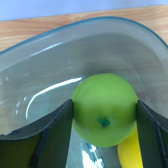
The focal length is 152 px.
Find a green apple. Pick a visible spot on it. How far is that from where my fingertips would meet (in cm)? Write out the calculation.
Where the fingertips would meet: at (105, 104), depth ≈ 14.9 cm
Green apple: at (104, 108), depth ≈ 13.0 cm
Forward = object depth - fingertip depth = 13.0 - 14.9 = -1.9 cm
Right of the fingertips ≈ 0.0 cm
Down from the fingertips ≈ 0.1 cm
Straight-line distance = sqrt(forward^2 + right^2 + down^2) = sqrt((-1.9)^2 + 0.0^2 + 0.1^2) = 1.9 cm
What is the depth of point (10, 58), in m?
0.152
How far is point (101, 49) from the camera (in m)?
0.230
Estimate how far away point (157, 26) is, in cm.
23.0
